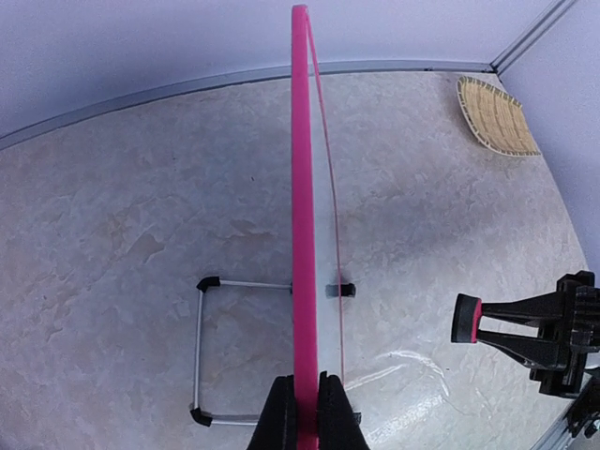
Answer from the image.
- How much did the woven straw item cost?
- The photo can't tell us its price.
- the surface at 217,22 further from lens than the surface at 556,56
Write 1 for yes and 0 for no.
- 0
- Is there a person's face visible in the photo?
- No, there isn't.
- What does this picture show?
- A top-down view of a pale marbled surface with an upright pink-edged panel on a metal-tube stand, a woven straw item near a corner, and a black gripper at the right, with more black gripper fingers at the bottom.
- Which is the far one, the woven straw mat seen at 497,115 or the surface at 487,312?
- the woven straw mat seen at 497,115
